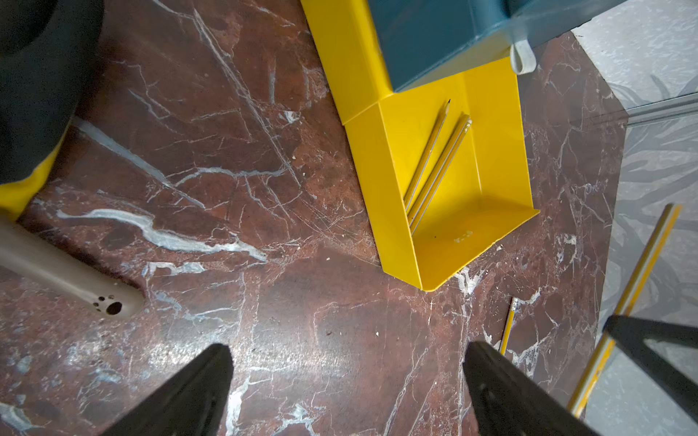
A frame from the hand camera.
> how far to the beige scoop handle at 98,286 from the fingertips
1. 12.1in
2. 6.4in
2
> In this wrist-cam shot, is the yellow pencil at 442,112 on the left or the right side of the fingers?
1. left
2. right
2
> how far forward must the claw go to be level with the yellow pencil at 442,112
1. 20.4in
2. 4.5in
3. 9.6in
3
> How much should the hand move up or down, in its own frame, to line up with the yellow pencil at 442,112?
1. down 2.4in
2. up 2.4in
2
